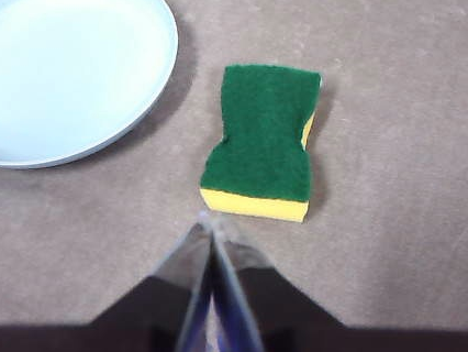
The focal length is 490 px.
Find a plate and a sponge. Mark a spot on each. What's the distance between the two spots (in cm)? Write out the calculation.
Plate: at (52, 67), depth ≈ 40.0 cm
Sponge: at (256, 175), depth ≈ 29.9 cm
Gap across the image ≈ 17.5 cm
Depth gap = 40.0 - 29.9 = 10.1 cm
Total distance = sqrt(gap across the image^2 + depth gap^2) = sqrt(17.5^2 + 10.1^2) = 20.2 cm
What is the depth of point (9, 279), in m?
0.31
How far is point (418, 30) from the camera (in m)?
0.39
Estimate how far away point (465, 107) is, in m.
0.35
